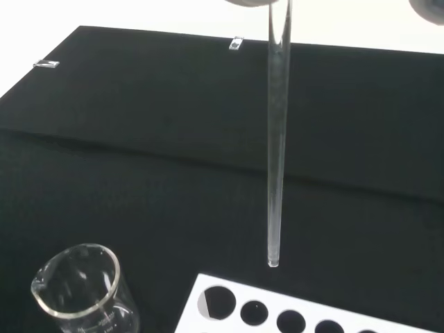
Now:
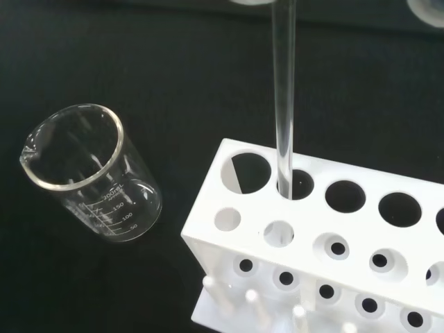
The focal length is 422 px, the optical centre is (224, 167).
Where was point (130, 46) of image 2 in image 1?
[115, 184]
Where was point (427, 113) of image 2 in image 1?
[353, 250]
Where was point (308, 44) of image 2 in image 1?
[261, 188]
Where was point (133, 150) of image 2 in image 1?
[124, 281]
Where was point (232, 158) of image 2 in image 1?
[205, 290]
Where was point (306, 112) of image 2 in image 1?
[261, 245]
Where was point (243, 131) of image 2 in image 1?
[210, 260]
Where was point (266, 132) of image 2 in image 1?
[229, 262]
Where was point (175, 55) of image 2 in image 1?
[153, 192]
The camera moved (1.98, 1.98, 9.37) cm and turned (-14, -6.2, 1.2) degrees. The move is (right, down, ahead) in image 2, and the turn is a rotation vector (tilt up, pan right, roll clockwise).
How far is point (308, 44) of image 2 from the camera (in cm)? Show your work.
Match in image 1: (261, 188)
Lens distortion: small
Without the rotation = (261, 188) rotated by (14, 6.2, -1.2) degrees = (308, 82)
Disparity in y = 82 − 44 = 38 px
Pixels from centre = 82 − 167 = -85 px
Depth = (focal length × move down − pixels from centre × move ahead) ÷ disparity = (422 × 1.98 − (-85) × 9.37) ÷ 38 = (835.56 − (-796.45)) ÷ 38 = 1632.01 ÷ 38 = 42.9 cm
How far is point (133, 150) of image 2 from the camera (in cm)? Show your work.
Match in image 1: (124, 281)
Lens distortion: small
Without the rotation = (124, 281) rotated by (14, 6.2, -1.2) degrees = (175, 176)
Disparity in x = 175 − 133 = 42 px
Pixels from centre = 175 − 224 = -49 px
Depth = (focal length × move right − pixels from centre × move ahead) ÷ disparity = (422 × 1.98 − (-49) × 9.37) ÷ 42 = (835.56 − (-459.13)) ÷ 42 = 1294.69 ÷ 42 = 30.8 cm
